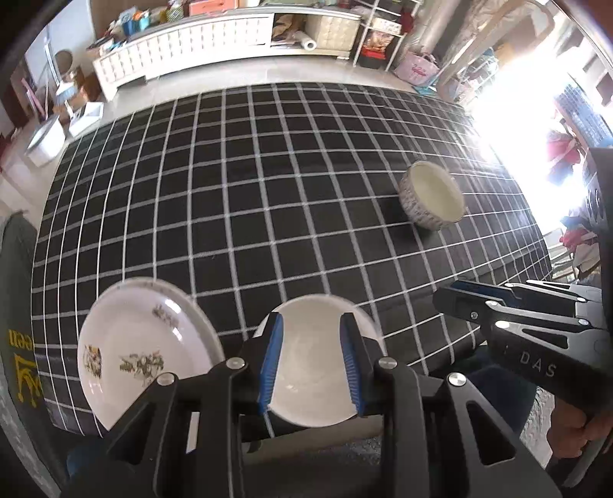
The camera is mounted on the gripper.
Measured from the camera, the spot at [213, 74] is 1023 mm away.
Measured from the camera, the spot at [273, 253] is 275 mm away.
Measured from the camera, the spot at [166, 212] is 266 mm away.
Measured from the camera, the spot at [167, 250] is 251 mm away.
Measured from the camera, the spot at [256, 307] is 251 mm away.
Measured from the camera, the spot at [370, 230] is 308 mm away.
